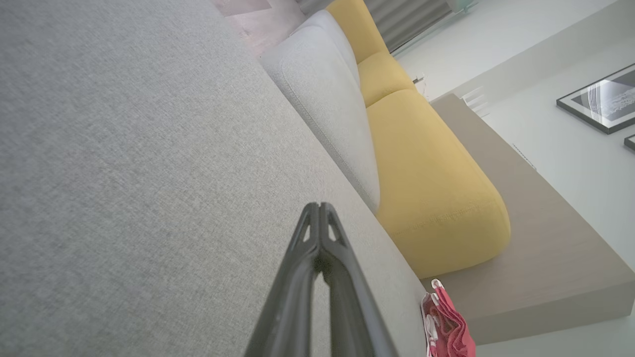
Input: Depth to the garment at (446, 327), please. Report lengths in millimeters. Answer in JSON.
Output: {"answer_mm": 464}
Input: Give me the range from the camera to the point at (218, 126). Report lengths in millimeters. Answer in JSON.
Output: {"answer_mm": 225}
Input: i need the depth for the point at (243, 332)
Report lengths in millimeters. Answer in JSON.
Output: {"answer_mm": 167}
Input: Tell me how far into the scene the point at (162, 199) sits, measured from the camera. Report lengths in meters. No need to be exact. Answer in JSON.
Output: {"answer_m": 0.16}
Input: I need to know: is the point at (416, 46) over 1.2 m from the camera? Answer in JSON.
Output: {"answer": true}
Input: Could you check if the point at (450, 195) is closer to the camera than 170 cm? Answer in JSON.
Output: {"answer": true}
